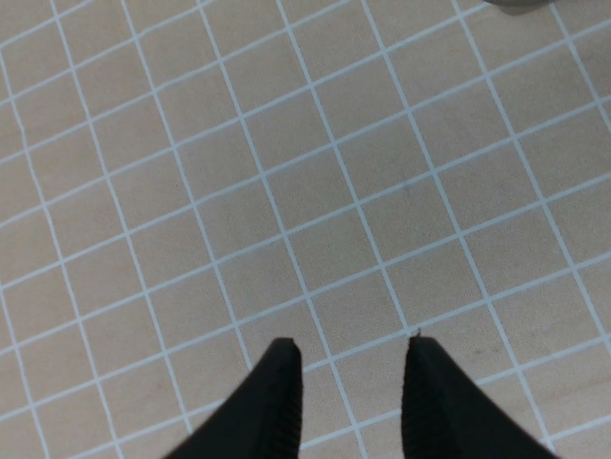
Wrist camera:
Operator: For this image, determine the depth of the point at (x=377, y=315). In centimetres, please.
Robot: ~32.6 centimetres.
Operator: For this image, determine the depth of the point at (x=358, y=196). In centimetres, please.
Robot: ~33.6 centimetres.
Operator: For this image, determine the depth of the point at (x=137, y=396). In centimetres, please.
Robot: ~35.8 centimetres.
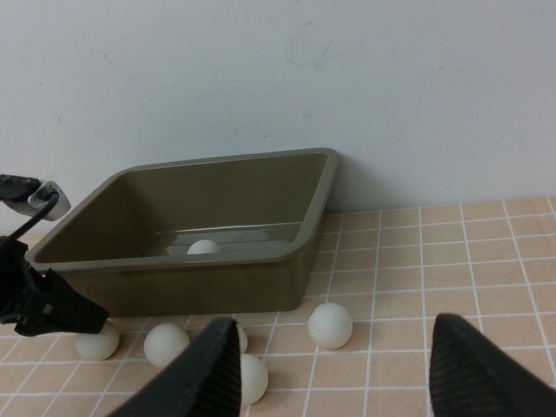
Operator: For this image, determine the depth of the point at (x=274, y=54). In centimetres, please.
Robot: ~59.3 centimetres.
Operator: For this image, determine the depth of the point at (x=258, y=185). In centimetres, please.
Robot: ~66.1 centimetres.
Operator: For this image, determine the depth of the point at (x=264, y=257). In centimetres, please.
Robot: ~45.3 centimetres.
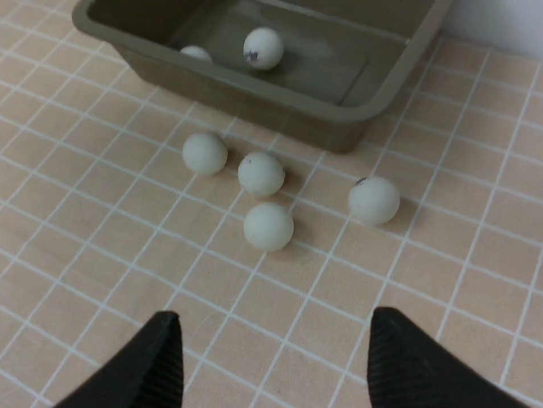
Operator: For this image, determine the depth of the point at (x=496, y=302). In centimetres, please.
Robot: ~38.2 centimetres.
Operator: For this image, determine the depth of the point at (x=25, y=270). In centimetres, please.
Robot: ~42.7 centimetres.
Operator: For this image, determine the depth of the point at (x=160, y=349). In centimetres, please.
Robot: ~9.7 centimetres.
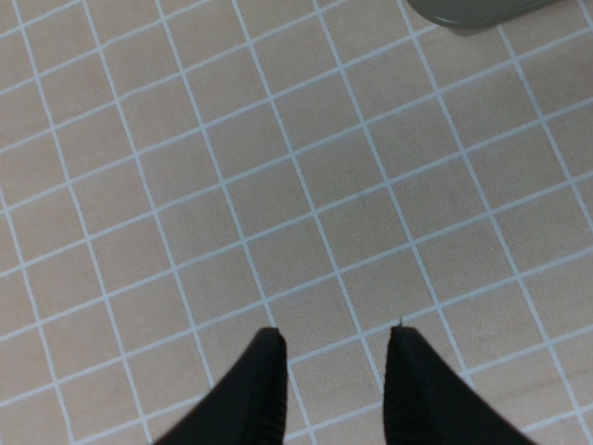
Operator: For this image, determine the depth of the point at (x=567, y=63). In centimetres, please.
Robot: ~32.0 centimetres.
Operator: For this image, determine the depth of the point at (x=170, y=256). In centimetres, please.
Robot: ~35.4 centimetres.
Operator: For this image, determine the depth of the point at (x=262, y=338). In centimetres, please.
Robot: ~10.6 centimetres.
